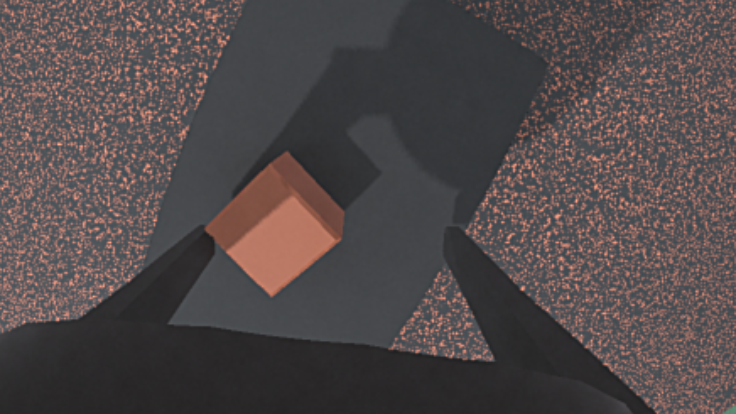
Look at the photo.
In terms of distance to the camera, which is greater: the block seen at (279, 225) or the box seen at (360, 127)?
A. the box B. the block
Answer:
A.
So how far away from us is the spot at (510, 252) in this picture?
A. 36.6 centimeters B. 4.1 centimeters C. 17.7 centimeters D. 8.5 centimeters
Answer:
C.
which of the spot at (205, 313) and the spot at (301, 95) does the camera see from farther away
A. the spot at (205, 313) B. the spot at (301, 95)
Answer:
A.
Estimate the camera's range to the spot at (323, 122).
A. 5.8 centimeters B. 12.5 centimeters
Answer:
B.
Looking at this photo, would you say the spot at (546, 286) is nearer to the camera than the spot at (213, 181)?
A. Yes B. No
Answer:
B.
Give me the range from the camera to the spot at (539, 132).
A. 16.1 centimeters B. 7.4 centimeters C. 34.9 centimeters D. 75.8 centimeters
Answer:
A.
